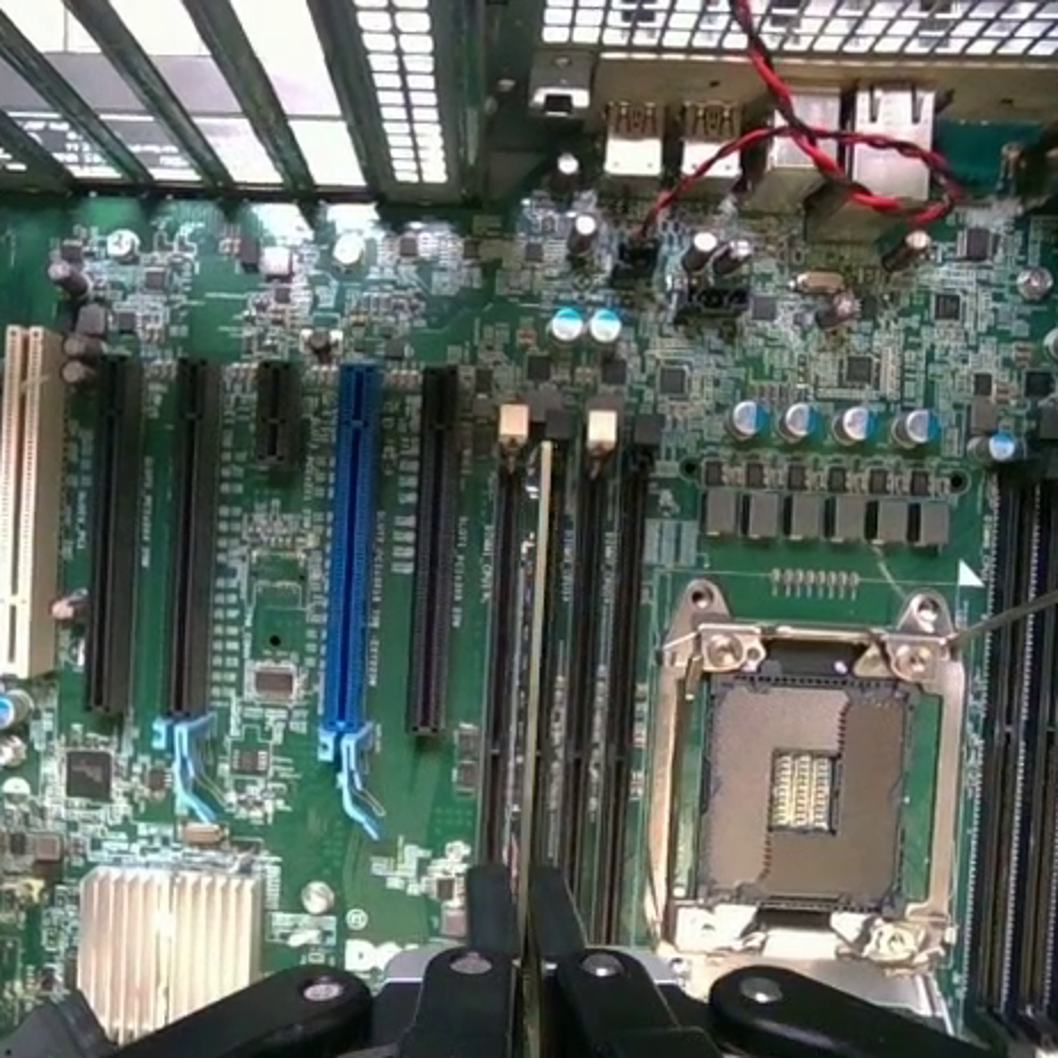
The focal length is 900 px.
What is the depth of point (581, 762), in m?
0.225
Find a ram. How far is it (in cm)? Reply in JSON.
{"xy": [538, 643], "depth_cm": 22.6}
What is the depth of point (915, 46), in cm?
18.2
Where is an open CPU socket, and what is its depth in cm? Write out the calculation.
Position in the image: (807, 780)
Edge pixels: (649, 791), (962, 810)
Apparent span = sqrt((962 - 649)**2 + (810 - 791)**2) = 314 px
Physical span ~ 7.9 cm
Distance from the camera = focal length * physical span / apparent span = 900 * 7.9 / 314 = 22.6 cm
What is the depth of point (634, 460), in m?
0.214
